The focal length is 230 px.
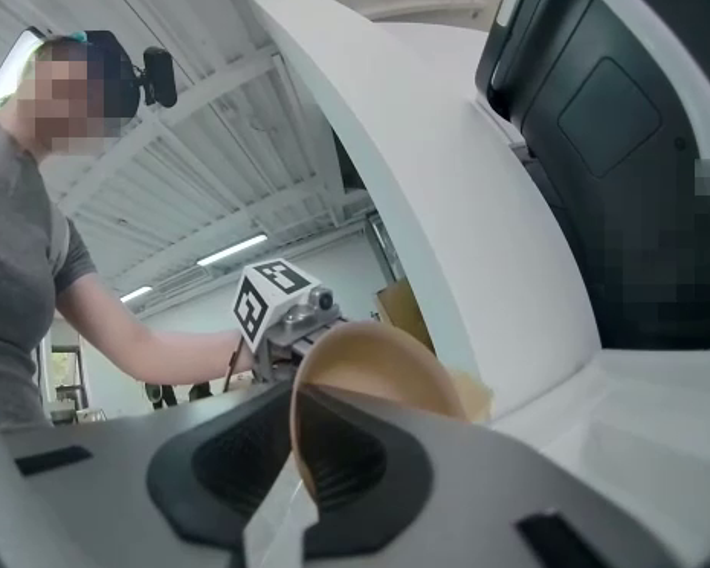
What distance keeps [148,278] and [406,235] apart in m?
4.47

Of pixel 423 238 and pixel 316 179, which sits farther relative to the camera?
pixel 316 179

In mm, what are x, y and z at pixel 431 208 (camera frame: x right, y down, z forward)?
(123, -116, 357)

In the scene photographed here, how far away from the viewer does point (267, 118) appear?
173.0cm

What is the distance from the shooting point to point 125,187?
1535 millimetres

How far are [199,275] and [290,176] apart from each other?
2.31 meters

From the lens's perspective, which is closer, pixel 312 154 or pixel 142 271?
pixel 312 154

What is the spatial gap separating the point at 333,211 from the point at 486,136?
3220 millimetres

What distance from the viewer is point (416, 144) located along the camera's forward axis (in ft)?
1.24

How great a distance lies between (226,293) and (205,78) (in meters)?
3.17

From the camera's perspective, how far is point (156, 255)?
2854 millimetres

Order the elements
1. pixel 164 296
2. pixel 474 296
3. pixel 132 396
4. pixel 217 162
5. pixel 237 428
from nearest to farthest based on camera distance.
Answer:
pixel 237 428, pixel 474 296, pixel 217 162, pixel 132 396, pixel 164 296

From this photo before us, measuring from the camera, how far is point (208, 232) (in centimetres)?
286.1

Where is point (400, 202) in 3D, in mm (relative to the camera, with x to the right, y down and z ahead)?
(82, -140, 394)

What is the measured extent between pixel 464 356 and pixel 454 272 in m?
0.13

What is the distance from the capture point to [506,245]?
342 millimetres

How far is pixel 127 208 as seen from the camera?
1778 mm

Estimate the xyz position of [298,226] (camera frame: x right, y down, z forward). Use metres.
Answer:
(-0.890, -0.927, 3.562)

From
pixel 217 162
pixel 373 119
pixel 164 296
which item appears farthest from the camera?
pixel 164 296

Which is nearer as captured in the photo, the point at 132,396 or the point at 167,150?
the point at 167,150

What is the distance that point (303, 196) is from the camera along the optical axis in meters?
2.87

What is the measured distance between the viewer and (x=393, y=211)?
456mm

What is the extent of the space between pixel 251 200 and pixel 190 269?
5.432ft
